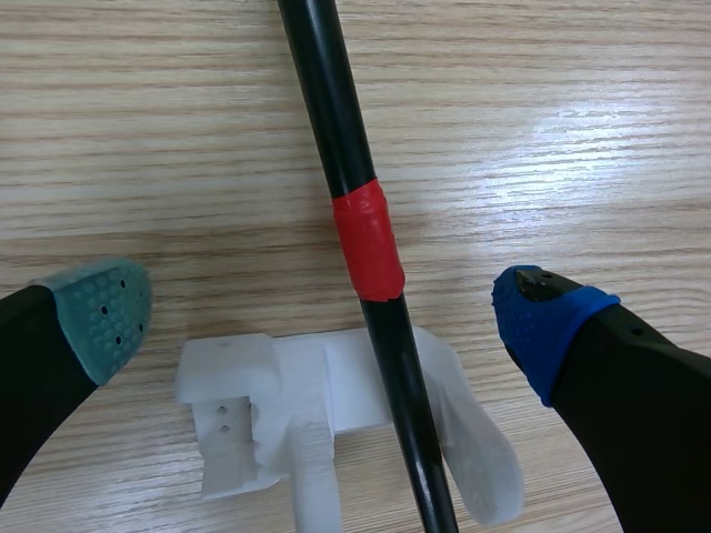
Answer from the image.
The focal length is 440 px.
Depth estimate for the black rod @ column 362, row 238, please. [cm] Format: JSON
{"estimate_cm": 10.5}
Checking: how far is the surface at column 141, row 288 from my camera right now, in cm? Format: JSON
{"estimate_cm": 10.9}
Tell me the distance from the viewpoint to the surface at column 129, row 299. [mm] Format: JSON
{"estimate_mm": 103}
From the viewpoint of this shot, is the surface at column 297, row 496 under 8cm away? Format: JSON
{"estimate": false}
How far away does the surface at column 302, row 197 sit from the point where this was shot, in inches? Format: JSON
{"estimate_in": 5.0}
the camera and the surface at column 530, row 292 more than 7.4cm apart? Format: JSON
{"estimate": true}
